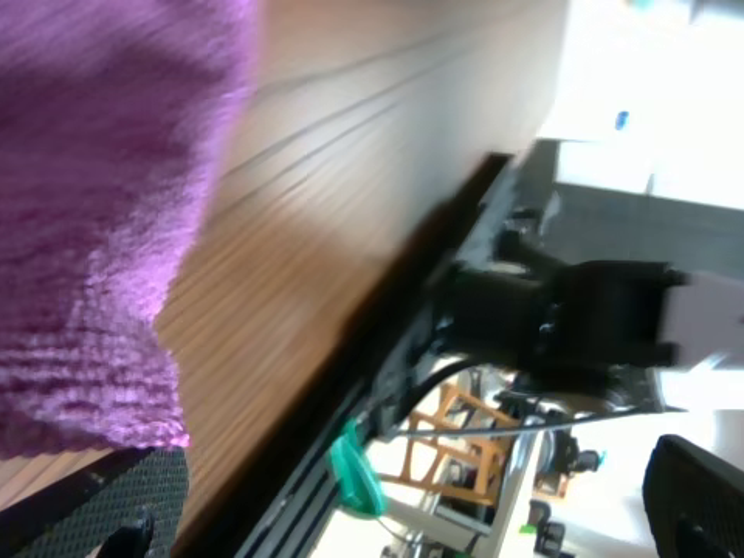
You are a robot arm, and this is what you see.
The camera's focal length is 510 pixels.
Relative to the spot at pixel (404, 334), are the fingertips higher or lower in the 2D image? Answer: lower
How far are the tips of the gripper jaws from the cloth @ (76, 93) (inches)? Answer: 4.6
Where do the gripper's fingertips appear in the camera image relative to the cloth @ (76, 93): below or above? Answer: below
